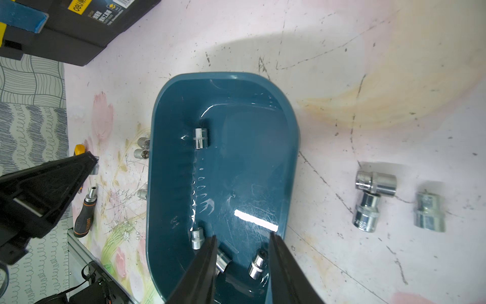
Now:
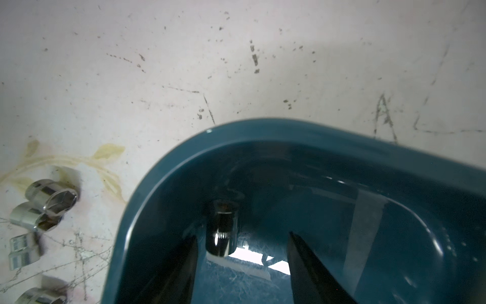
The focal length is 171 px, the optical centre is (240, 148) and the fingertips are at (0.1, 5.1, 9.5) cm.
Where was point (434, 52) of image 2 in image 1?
[279, 27]
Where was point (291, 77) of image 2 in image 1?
[222, 63]
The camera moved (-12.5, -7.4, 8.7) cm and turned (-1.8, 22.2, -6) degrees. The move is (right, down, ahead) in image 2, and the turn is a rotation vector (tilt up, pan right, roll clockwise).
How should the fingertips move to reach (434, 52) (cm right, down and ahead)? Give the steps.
Match in image 1: (279, 27)
Lens distortion: small
With the camera's turn undone = (279, 27) rotated by (1.8, -22.2, 6) degrees = (225, 23)
Parallax in x = 225 - 434 = -209 px
Pixels from centre = 225 - 240 = -15 px
Depth = (focal length · move right - pixels from centre · move ahead) / parallax = (171 · (-12.5) - (-15) · 8.7) / (-209) = (-2137.5 - (-130.5)) / (-209) = -2007 / (-209) = 9.6 cm
Right of the camera ≈ 11.0 cm
Down from the camera ≈ -5.1 cm
Offset = (right, down, depth) - fingertips = (11.0, -5.1, 9.6) - (0.1, 5.1, 9.5) = (10.9, -10.2, 0.1) cm
Between the fingers? no
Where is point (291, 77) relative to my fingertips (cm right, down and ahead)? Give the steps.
Match in image 1: (222, 63)
Lens distortion: small
With the camera's turn undone = (222, 63) rotated by (1.8, -22.2, 6) degrees = (159, 40)
Parallax in x = 159 - 291 = -132 px
Pixels from centre = 159 - 240 = -81 px
Depth = (focal length · move right - pixels from centre · move ahead) / parallax = (171 · (-12.5) - (-81) · 8.7) / (-132) = (-2137.5 - (-704.7)) / (-132) = -1432.8 / (-132) = 10.9 cm
Right of the camera ≈ 3.3 cm
Down from the camera ≈ -4.3 cm
Offset = (right, down, depth) - fingertips = (3.3, -4.3, 10.9) - (0.1, 5.1, 9.5) = (3.2, -9.4, 1.4) cm
Between the fingers? no
